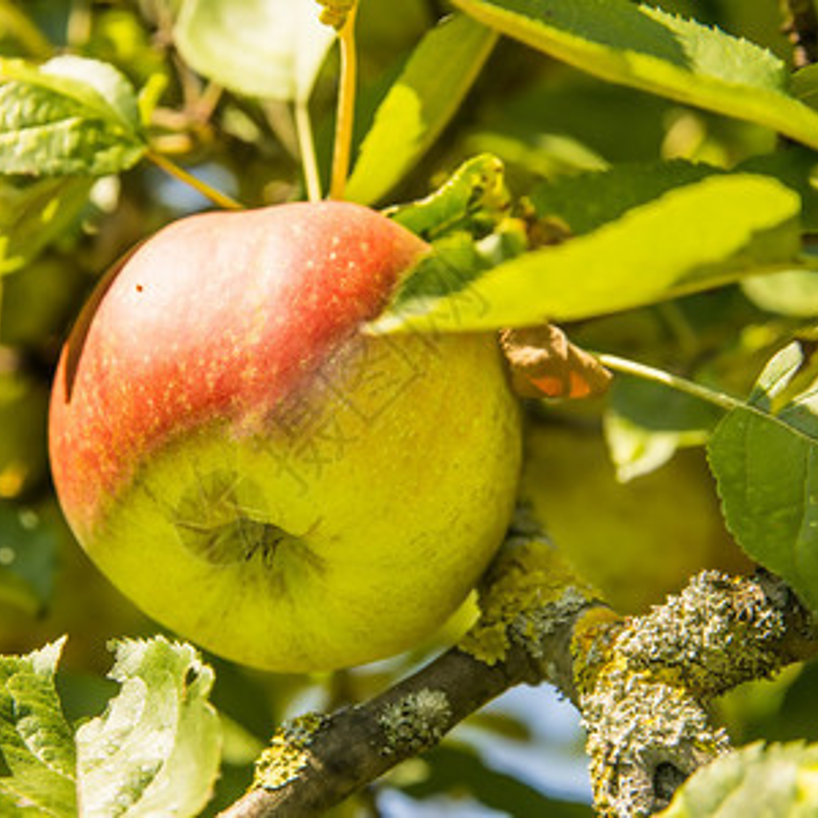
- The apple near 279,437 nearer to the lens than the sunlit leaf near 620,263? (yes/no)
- no
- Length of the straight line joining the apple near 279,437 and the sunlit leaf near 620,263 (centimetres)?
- 8.0 centimetres
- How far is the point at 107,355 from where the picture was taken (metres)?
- 0.353 metres
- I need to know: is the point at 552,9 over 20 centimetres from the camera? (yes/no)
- yes
